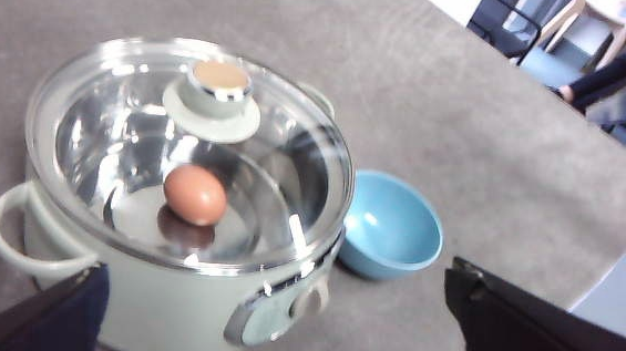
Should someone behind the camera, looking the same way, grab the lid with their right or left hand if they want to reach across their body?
right
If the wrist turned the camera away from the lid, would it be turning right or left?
right
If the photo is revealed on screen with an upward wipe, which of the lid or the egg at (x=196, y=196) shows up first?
the egg
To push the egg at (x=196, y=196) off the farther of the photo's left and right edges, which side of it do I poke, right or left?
left
